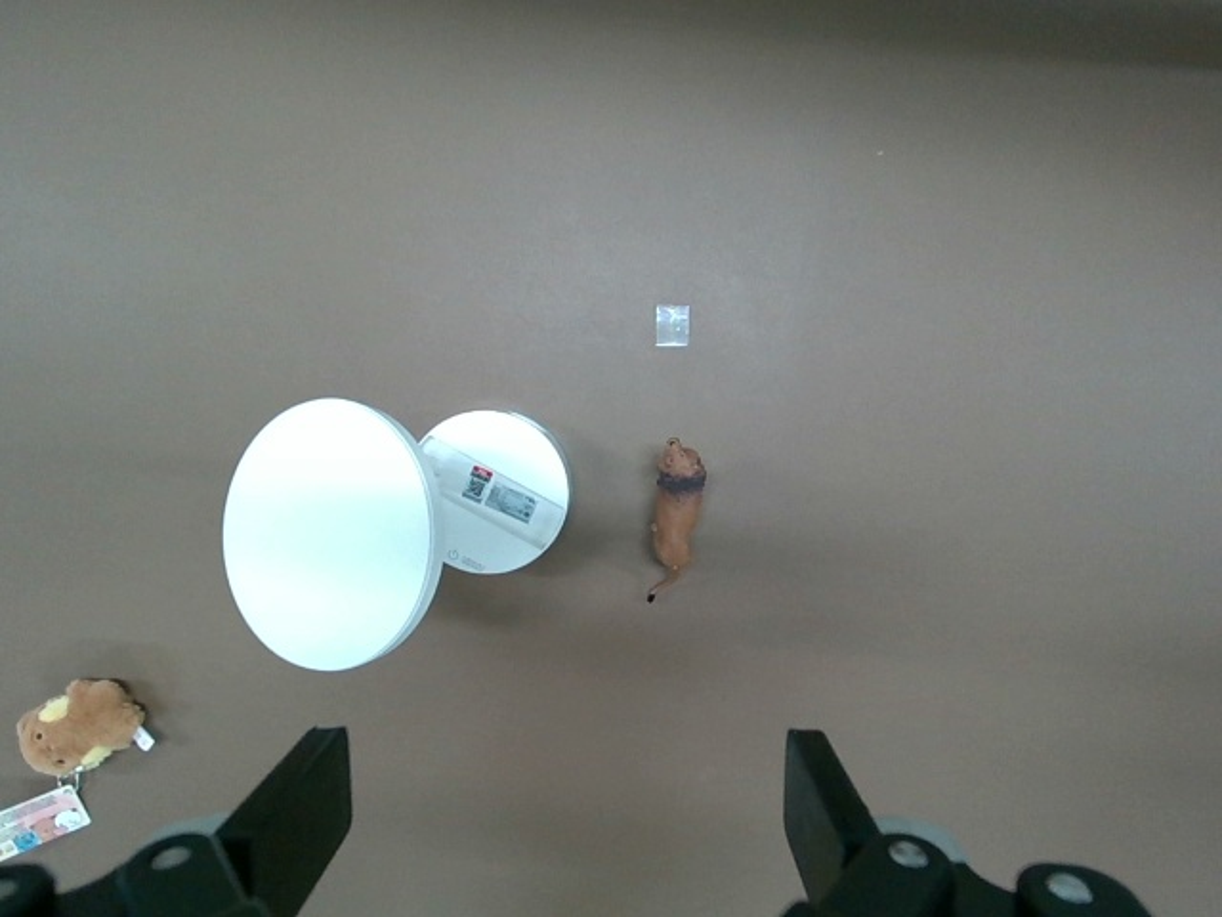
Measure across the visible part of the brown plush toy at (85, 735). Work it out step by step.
Real span: about 5.7 cm
Edges: (59, 698), (102, 760)
Span in pixels = sqrt((102 - 59)^2 + (760 - 698)^2) = 75 px
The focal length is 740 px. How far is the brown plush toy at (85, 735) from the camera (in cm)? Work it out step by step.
Depth = focal length * real span / span in pixels = 740 * 5.7 / 75 = 56.2 cm
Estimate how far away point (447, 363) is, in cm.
54.8
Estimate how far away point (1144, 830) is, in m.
0.582
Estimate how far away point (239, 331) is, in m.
0.546
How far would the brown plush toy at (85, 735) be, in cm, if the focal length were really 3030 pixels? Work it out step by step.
Depth = focal length * real span / span in pixels = 3030 * 5.7 / 75 = 230.3 cm
